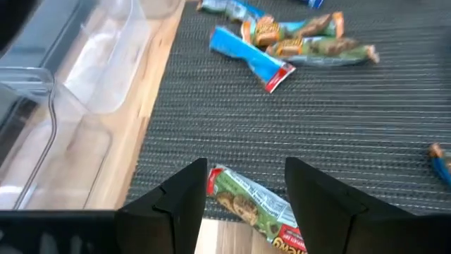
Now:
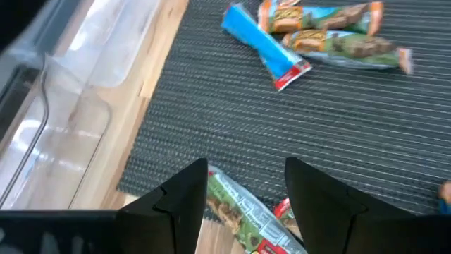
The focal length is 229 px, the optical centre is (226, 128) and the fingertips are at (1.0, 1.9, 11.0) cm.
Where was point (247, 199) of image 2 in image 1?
[259, 191]
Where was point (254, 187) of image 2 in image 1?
[263, 180]
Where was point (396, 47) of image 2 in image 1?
[361, 43]
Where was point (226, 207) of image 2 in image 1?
[241, 200]
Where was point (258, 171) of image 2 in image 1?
[265, 165]
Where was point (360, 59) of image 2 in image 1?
[335, 56]
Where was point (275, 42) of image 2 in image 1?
[261, 51]
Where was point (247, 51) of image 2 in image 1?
[236, 64]
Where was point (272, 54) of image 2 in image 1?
[259, 61]
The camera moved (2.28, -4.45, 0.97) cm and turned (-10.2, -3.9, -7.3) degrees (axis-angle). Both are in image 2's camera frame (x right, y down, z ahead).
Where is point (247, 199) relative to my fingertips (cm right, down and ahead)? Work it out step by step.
Match in image 1: (259, 191)
Lens distortion: small
Corrected for the turn = (259, 191) rotated by (10.2, 3.9, 7.3) degrees = (268, 154)
Parallax in y = 154 - 199 = -45 px
Pixels from centre = 154 - 128 = 26 px
Depth = (focal length * move down - pixels from centre * move ahead) / parallax = (229 * (-4.45) - 26 * 0.97) / (-45) = (-1019.05 - 25.22) / (-45) = -1044.27 / (-45) = 23.2 cm
Right of the camera = (x - centre x) * depth / focal length = (247 - 226) * 23.2 / 229 = 2.1 cm
Down from the camera = (y - centre y) * depth / focal length = (199 - 128) * 23.2 / 229 = 7.2 cm
From the fingertips = (right, down, depth) - fingertips = (2.1, 7.2, 23.2) - (1.0, 1.9, 11.0) = (1.1, 5.3, 12.2) cm
Is that point where the fingertips would close? no
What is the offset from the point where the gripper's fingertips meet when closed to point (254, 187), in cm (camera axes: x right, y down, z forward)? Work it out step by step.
Match in image 1: (263, 180)
Lens distortion: small
Corrected for the turn = (263, 180) rotated by (10.2, 3.9, 7.3) degrees = (274, 144)
Parallax in y = 144 - 187 = -43 px
Pixels from centre = 144 - 128 = 16 px
Depth = (focal length * move down - pixels from centre * move ahead) / parallax = (229 * (-4.45) - 16 * 0.97) / (-43) = (-1019.05 - 15.52) / (-43) = -1034.57 / (-43) = 24.1 cm
Right of the camera = (x - centre x) * depth / focal length = (254 - 226) * 24.1 / 229 = 2.9 cm
Down from the camera = (y - centre y) * depth / focal length = (187 - 128) * 24.1 / 229 = 6.2 cm
From the fingertips = (right, down, depth) - fingertips = (2.9, 6.2, 24.1) - (1.0, 1.9, 11.0) = (1.9, 4.3, 13.1) cm
Is that point where the fingertips would close? no
